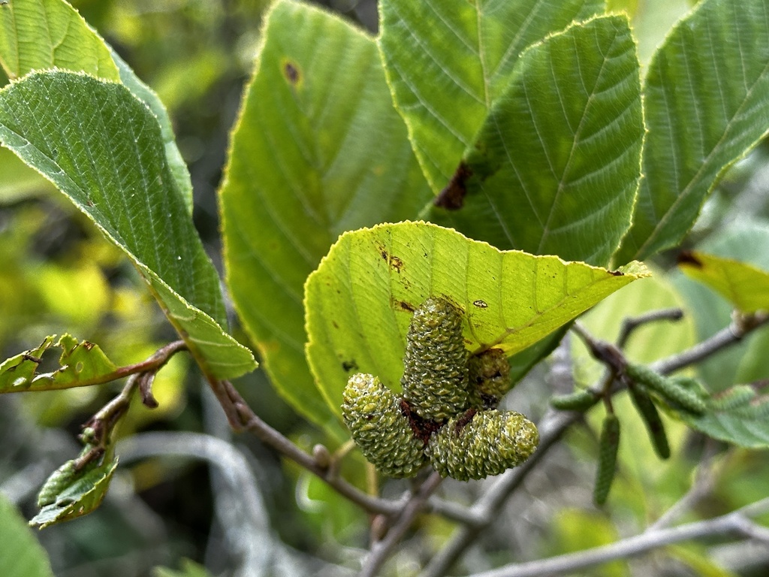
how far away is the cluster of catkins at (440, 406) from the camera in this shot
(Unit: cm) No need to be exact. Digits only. 16
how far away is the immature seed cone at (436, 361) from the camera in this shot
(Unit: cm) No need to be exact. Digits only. 16
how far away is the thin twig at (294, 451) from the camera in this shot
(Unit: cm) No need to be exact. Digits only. 18
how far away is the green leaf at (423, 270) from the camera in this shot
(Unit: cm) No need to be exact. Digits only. 15
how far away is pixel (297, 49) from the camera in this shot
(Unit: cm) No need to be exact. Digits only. 22
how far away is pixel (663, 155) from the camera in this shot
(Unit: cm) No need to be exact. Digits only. 19
